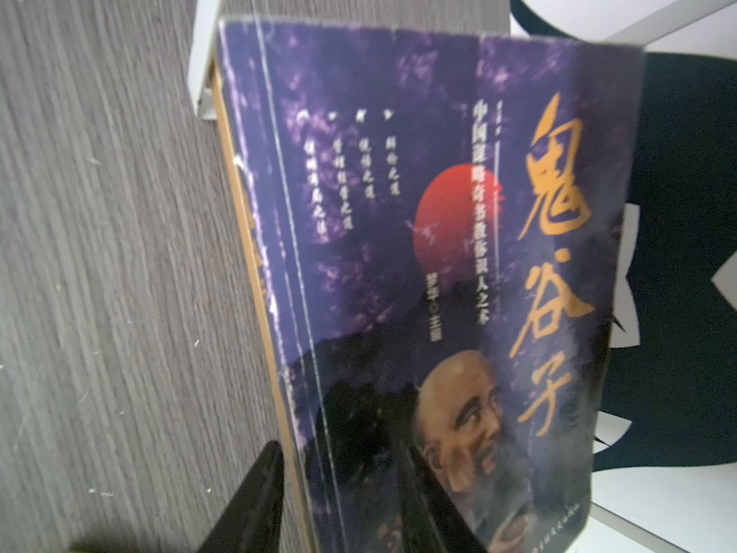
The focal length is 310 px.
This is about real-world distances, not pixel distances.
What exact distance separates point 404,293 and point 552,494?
128 mm

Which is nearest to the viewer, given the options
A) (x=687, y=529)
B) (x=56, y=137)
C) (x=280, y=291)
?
(x=280, y=291)

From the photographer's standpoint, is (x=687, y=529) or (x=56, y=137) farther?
(x=687, y=529)

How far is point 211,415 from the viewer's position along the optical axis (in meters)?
0.138

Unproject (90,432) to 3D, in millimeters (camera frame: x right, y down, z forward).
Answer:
(-109, 57, 112)

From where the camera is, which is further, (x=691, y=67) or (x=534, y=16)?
(x=534, y=16)

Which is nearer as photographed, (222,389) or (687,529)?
(222,389)

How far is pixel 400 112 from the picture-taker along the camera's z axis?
0.277 feet

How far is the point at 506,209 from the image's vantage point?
0.109m

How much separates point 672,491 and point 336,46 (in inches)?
15.26

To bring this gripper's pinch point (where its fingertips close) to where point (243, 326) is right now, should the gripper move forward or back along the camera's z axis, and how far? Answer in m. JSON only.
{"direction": "forward", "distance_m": 0.052}

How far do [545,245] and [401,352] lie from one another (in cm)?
6.9

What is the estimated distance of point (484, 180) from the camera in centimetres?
10.2

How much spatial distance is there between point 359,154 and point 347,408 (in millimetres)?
66

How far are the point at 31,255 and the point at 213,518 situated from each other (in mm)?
130

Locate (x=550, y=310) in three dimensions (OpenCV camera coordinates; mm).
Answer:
(72, 13, 129)

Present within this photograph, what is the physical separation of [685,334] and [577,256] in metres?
0.197

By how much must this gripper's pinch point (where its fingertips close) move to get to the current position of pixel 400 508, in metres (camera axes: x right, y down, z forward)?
(0.019, 0.020, 0.009)

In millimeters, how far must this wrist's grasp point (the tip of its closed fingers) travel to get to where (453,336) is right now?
50

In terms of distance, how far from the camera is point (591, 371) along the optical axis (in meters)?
0.150

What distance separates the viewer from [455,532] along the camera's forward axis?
0.217 feet

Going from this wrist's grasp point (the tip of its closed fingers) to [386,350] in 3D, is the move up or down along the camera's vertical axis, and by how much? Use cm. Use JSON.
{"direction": "up", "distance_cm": 3.1}

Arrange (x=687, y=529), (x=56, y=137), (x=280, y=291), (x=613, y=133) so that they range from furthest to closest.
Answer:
(x=687, y=529)
(x=613, y=133)
(x=56, y=137)
(x=280, y=291)

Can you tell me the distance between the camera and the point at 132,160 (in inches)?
4.62

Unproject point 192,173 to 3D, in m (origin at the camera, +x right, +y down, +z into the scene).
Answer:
(-0.077, -0.042, 0.130)

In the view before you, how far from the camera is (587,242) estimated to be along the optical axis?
0.133 metres

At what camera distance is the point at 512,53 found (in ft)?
0.321
